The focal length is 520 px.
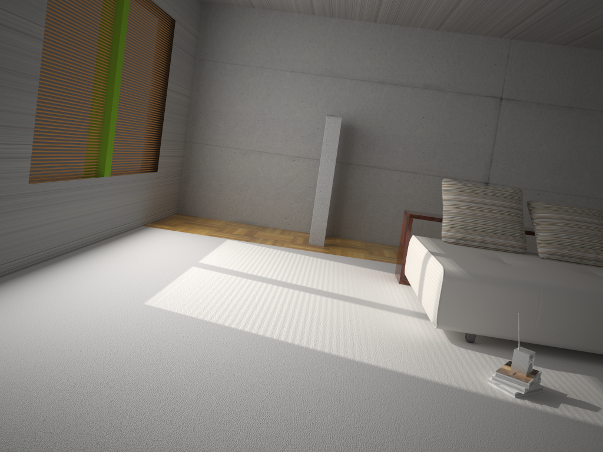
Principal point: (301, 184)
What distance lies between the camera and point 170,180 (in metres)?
7.27

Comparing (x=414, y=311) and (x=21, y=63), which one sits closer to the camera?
(x=21, y=63)

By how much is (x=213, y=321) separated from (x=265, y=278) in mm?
1316

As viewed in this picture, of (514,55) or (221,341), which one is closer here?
(221,341)

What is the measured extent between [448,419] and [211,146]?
5.83 metres

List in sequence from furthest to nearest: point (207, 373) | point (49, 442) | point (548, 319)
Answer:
point (548, 319), point (207, 373), point (49, 442)

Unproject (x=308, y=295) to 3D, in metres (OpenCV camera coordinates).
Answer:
(0.06, 0.93, 4.37)

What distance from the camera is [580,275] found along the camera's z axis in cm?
410

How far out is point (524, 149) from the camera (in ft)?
24.3

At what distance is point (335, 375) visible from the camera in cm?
285

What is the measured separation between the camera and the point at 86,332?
2.97m

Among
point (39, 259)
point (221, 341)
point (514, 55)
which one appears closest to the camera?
point (221, 341)

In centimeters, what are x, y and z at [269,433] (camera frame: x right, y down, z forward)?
(-14, 105, 219)

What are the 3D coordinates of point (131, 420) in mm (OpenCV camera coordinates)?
(-700, 973, 2145)

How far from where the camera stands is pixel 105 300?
355 centimetres

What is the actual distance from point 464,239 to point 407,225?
60cm

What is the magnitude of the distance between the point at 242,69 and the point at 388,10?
2.25 metres

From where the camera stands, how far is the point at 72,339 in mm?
2854

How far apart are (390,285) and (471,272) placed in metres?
1.54

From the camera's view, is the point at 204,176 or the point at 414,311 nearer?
the point at 414,311

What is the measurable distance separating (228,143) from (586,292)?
529cm

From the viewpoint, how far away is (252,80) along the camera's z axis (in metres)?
7.62

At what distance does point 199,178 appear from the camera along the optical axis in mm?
7757
